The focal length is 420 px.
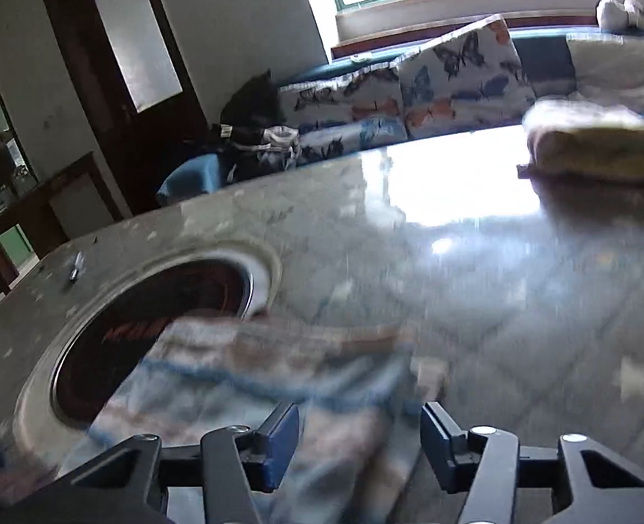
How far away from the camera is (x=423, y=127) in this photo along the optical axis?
1787 millimetres

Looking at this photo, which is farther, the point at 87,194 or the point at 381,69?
the point at 87,194

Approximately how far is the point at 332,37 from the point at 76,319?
243.9 cm

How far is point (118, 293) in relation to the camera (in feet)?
1.645

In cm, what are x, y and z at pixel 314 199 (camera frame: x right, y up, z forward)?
(-1.0, 8.0, 52.9)

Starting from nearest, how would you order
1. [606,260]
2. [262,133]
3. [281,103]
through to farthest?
[606,260], [262,133], [281,103]

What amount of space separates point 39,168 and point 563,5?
165.83 inches

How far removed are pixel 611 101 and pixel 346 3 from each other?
2035mm

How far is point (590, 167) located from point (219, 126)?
5.957 ft

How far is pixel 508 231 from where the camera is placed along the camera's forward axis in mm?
332

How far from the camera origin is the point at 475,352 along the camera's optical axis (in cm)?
23.4

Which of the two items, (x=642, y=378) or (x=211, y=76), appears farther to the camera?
(x=211, y=76)

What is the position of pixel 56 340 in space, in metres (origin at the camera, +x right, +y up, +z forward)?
(-0.346, -0.090, 0.456)

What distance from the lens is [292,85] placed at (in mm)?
2114

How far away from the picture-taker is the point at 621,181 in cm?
34.4

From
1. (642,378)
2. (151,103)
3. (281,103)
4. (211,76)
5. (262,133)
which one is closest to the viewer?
(642,378)

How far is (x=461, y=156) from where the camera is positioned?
513mm

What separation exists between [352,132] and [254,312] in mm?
1637

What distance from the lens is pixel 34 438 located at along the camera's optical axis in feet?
0.992

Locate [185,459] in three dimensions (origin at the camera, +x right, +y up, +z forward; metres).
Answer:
(-0.032, -0.044, 0.084)

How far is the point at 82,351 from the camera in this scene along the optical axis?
40.9cm

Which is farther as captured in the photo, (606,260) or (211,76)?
(211,76)

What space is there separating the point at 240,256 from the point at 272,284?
0.306ft
